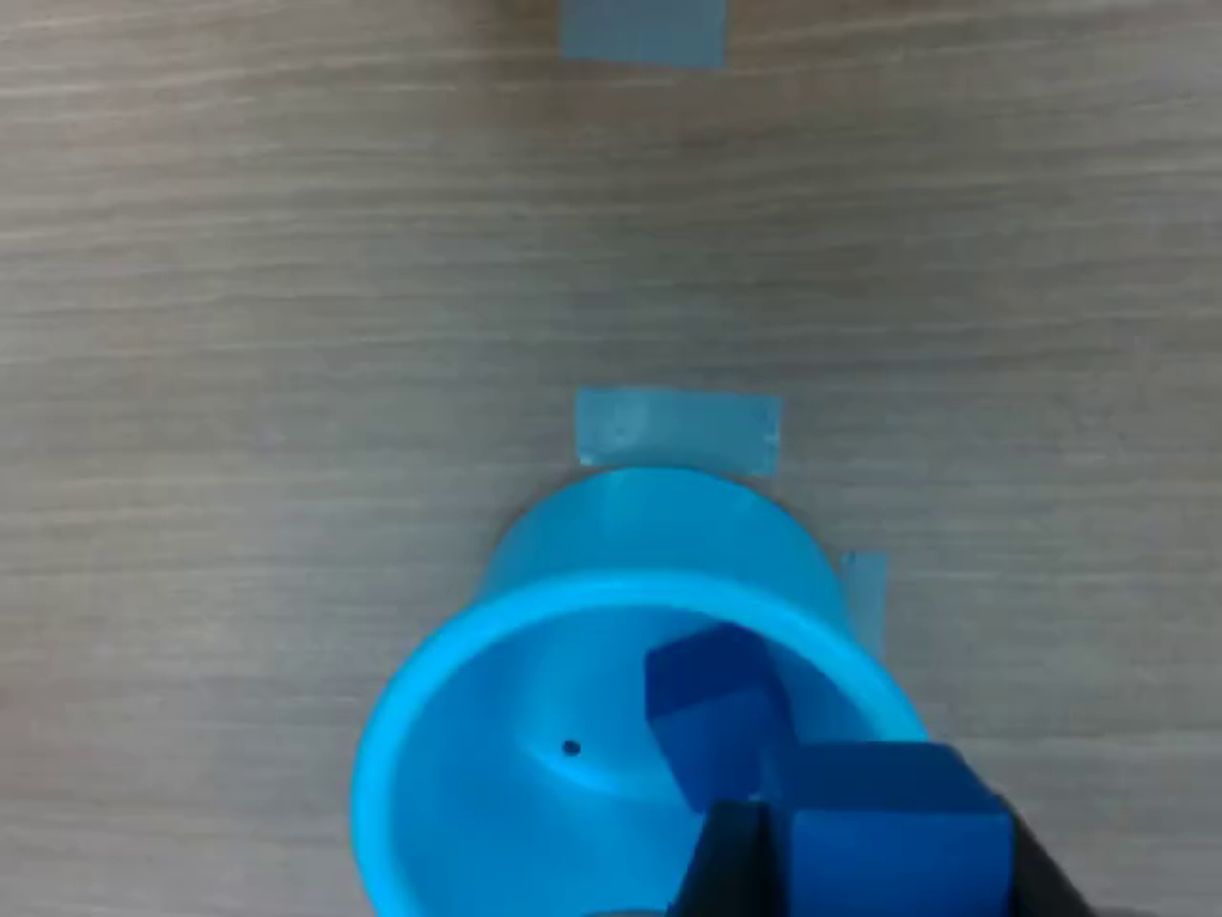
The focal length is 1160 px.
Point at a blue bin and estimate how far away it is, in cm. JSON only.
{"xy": [516, 793], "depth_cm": 26.0}
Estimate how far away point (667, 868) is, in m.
0.253
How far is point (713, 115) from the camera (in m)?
0.228
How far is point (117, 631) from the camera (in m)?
0.278
